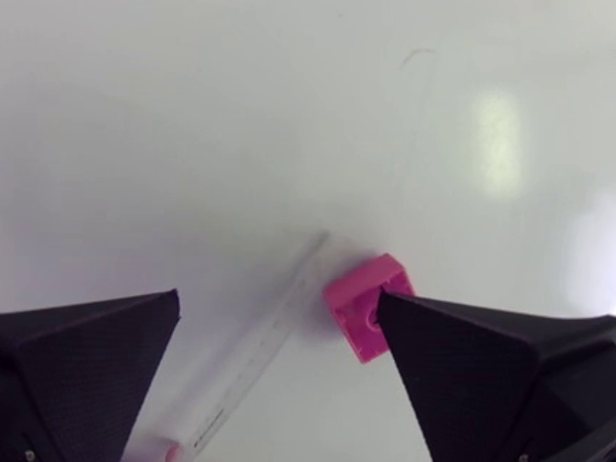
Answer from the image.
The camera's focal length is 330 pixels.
1. Tell me the distance between the camera and the small red duplo brick at <366, 310>. Reply in plain English.
The scene depth at the small red duplo brick at <366, 310> is 12.7 cm.
2. I want to know how far the spot at pixel <46, 48> is from the camera. Reply in plain English.
The depth of the spot at pixel <46, 48> is 10.0 cm.
3. between the spot at pixel <28, 62> and the spot at pixel <438, 370> which is further from camera
Reply in plain English.
Of the spot at pixel <28, 62> and the spot at pixel <438, 370>, the more distant from the viewpoint is the spot at pixel <28, 62>.
4. How far does the camera sit from the spot at pixel <336, 233>? Reply in plain English.
The z-distance from the camera to the spot at pixel <336, 233> is 13.6 cm.
